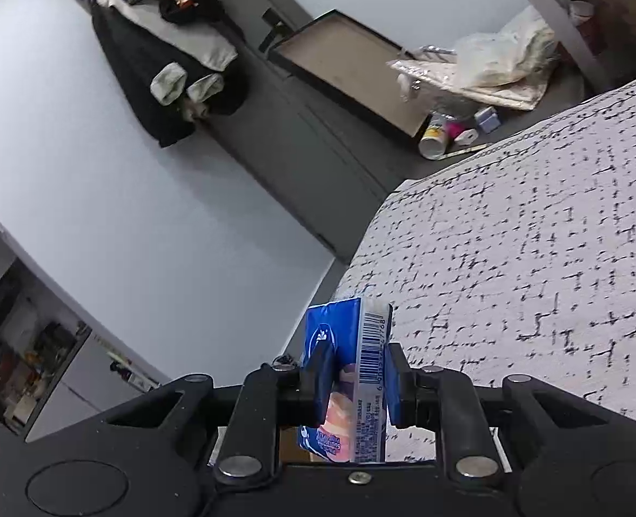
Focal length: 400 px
range to the spot at (204, 296) (m):
1.52
range to the spot at (632, 290) (m):
0.25
range to the spot at (144, 40) (m):
1.16
range to the spot at (273, 105) (m):
1.43
range to the spot at (345, 179) (m):
1.56
